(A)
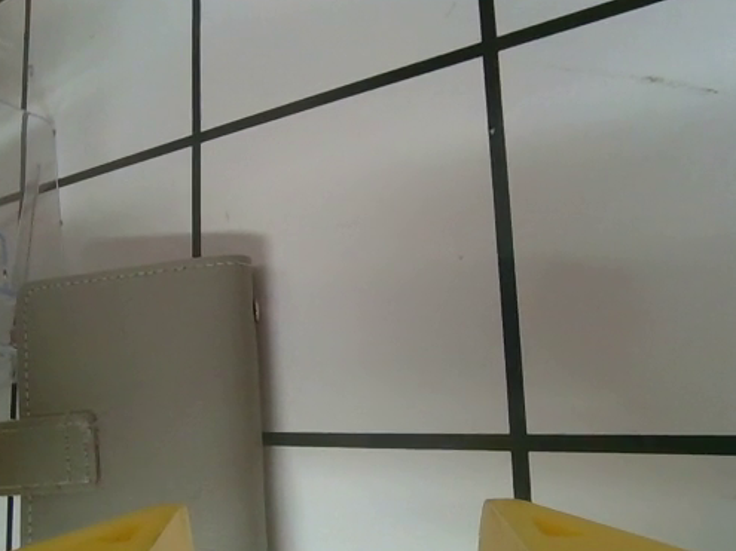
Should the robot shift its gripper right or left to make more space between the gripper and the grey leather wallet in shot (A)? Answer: right
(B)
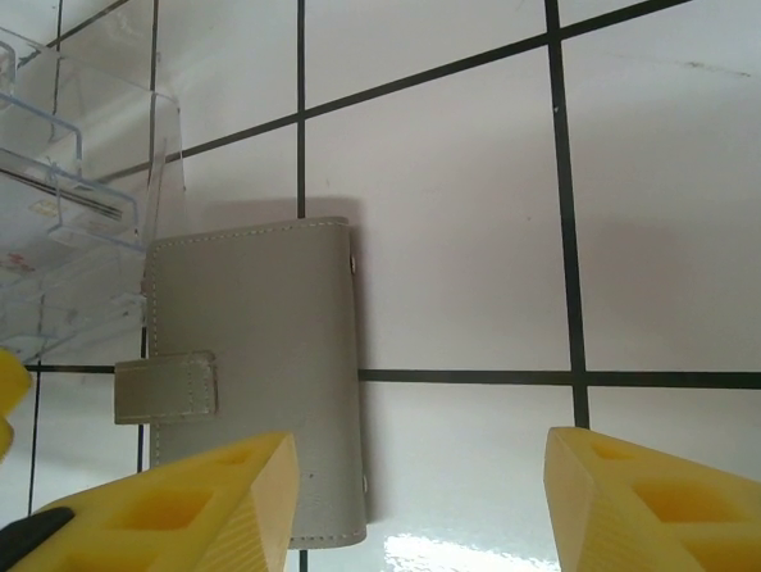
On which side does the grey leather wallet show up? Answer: left
